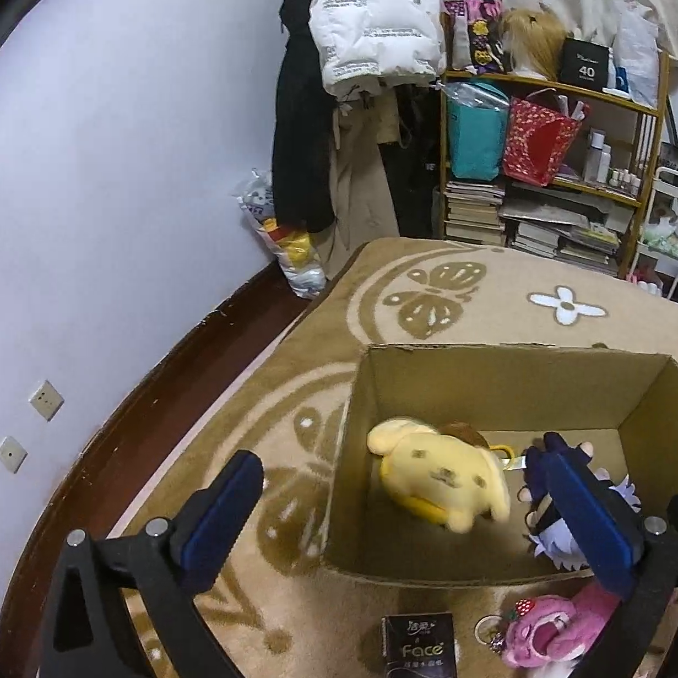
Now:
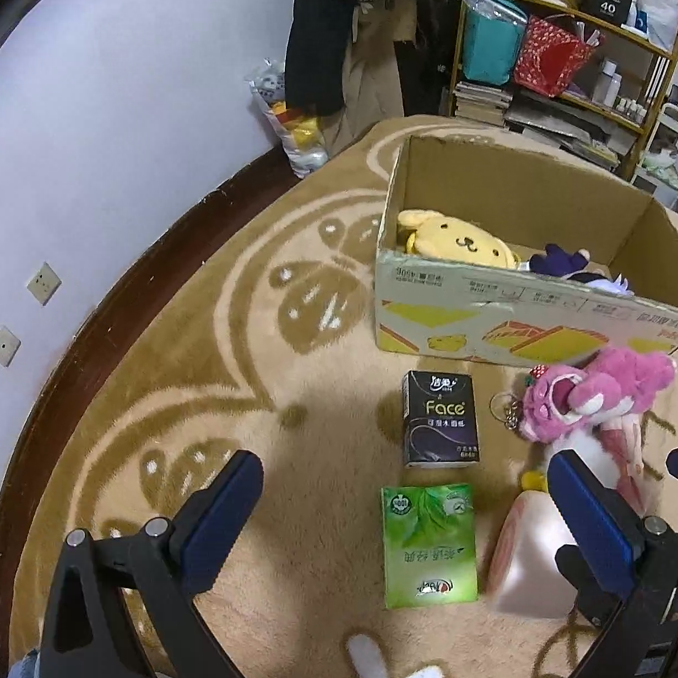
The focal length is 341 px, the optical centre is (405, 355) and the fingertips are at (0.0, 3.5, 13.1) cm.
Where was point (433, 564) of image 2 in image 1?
out of view
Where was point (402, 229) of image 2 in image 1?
[372, 454]
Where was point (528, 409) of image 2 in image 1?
[511, 642]
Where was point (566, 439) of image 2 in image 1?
[548, 670]
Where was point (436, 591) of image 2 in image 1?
out of view
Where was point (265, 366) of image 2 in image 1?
[249, 585]
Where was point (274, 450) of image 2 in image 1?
[263, 668]
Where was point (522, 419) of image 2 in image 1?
[505, 648]
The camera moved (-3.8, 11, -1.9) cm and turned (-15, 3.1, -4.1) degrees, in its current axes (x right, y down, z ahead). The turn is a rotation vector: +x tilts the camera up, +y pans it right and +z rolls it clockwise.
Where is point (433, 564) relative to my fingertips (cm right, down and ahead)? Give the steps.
Same point in image 1: out of view, so can't triangulate
Depth ≈ 16.4 cm
Right of the camera ≈ 1.5 cm
Down from the camera ≈ 11.6 cm
Offset = (right, down, depth) − fingertips = (1.5, 11.6, 16.4) − (0.0, 3.5, 13.1) = (1.5, 8.1, 3.3) cm
Between the fingers? no
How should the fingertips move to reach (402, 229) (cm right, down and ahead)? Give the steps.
Same point in image 1: (372, 454)
Lens distortion: small
Corrected for the turn = (372, 454) rotated by (15, -3.1, 4.1) degrees = (351, 359)
Shift in y = 359 − 229 = 130 px
Pixels from centre = 359 − 355 = 4 px
Depth = (focal length × move down − pixels from centre × move ahead) / shift = (341 × 11 − 4 × (-1.9)) / 130 = (3751 − (-7.6)) / 130 = 3758.6 / 130 = 28.9 cm
Right of the camera ≈ -0.3 cm
Down from the camera ≈ -11.2 cm
Offset = (right, down, depth) − fingertips = (-0.3, -11.2, 28.9) − (0.0, 3.5, 13.1) = (-0.3, -14.7, 15.8) cm
Between the fingers? no
